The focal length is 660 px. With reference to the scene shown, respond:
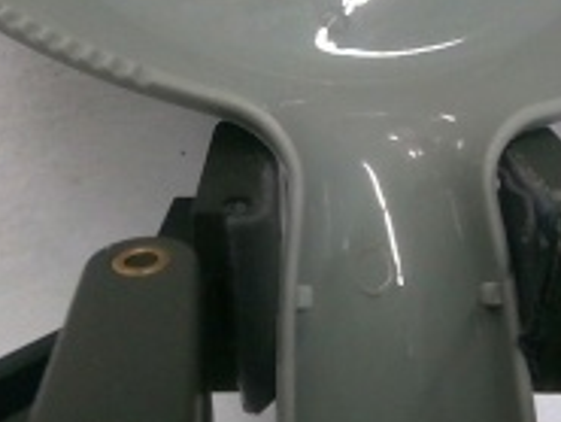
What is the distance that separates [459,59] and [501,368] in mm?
57

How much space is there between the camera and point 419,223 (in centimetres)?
9.2

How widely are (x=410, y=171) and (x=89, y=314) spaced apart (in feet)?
0.165

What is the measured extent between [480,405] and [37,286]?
3.87 inches

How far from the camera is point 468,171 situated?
0.305 feet

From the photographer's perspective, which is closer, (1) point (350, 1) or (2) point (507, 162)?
(2) point (507, 162)

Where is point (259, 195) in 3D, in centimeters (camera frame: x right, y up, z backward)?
(-0.2, 0.2, -8.3)

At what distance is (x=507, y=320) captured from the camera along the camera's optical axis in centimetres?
8.3

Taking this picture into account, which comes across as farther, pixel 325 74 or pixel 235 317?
pixel 325 74

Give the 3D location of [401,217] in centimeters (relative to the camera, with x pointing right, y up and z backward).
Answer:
(1.7, -0.1, -9.3)

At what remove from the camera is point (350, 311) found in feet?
0.290

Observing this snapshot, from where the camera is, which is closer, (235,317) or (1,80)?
(235,317)

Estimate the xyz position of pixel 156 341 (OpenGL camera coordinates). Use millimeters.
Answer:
(-12, -12, -64)

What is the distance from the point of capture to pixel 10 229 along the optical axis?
146mm

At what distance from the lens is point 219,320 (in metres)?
0.082

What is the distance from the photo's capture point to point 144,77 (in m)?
0.091

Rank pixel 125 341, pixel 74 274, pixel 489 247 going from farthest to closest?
pixel 74 274, pixel 489 247, pixel 125 341

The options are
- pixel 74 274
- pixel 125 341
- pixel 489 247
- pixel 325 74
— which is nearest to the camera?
pixel 125 341

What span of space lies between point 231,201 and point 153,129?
7.8 centimetres

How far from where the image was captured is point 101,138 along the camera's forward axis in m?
0.153

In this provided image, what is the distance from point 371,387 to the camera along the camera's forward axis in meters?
0.084

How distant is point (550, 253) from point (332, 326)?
3.0cm
